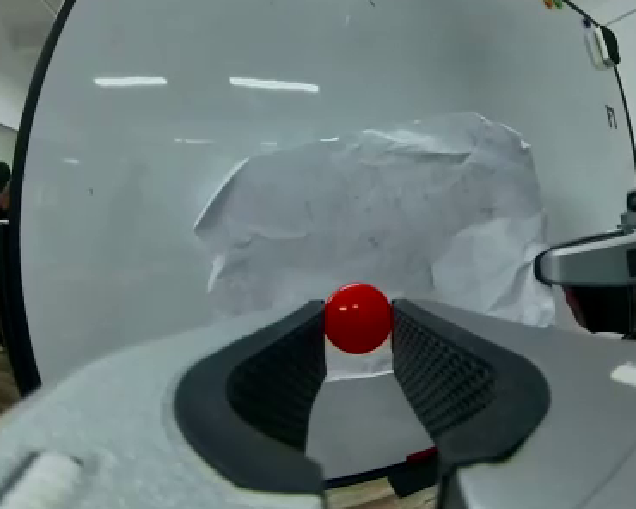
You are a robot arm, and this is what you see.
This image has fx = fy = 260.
What's nearer the camera in this picture, the surface at (x=423, y=365) or the surface at (x=360, y=116)?
the surface at (x=423, y=365)
Estimate how far from the lens the surface at (x=471, y=361) is. (in centimeters)
approx. 6 cm
camera to the magnet at (x=358, y=320) distance pls
(in centimeters)
approx. 11 cm
So how far is the magnet at (x=358, y=320) from the surface at (x=427, y=408) (centimeters)?
approx. 4 cm
What's the camera depth reading for the surface at (x=198, y=294) (centimeters)?
approx. 26 cm
Say the depth of the surface at (x=215, y=320). (in centimeters)
approx. 27 cm
How far would I have to move to get from the surface at (x=360, y=116) to the surface at (x=423, y=365) in a straight line (centimeters)?
approx. 25 cm
Depth-wise, the surface at (x=544, y=64) or the surface at (x=427, y=408): which comes first?
the surface at (x=427, y=408)
